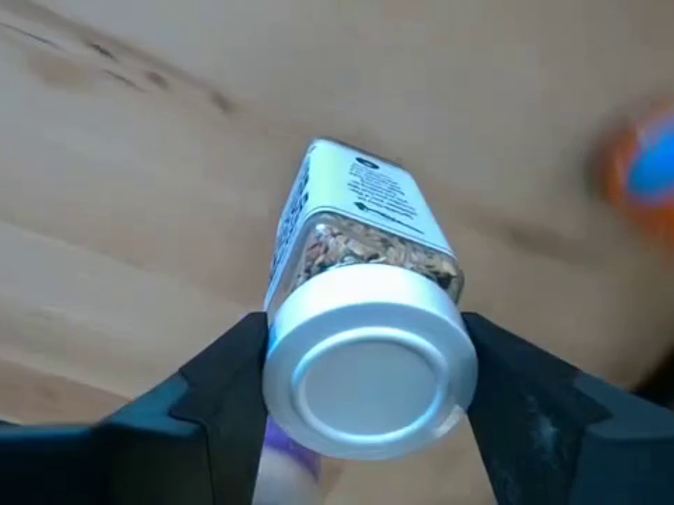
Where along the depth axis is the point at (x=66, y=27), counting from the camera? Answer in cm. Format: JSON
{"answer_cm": 16.1}

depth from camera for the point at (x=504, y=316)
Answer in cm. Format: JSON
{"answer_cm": 21.5}

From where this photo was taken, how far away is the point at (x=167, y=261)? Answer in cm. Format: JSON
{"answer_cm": 20.8}

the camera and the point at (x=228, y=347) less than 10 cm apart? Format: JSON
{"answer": true}

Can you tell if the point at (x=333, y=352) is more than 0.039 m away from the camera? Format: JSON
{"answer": true}

